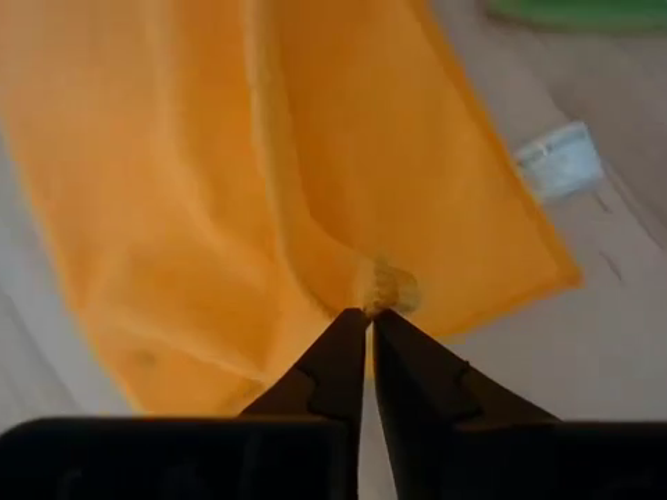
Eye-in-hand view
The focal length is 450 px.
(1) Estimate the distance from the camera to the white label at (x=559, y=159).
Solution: About 0.160m.
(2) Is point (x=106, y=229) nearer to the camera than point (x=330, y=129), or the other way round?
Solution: Point (x=330, y=129) is closest.
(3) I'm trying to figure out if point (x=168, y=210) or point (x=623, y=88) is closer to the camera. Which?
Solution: Point (x=623, y=88), it seems.
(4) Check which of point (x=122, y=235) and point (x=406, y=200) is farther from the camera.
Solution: I think point (x=122, y=235).
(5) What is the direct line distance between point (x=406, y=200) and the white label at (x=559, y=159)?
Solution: Roughly 0.056m in a straight line.
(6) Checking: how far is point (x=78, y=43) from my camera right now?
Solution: Close to 0.203m.
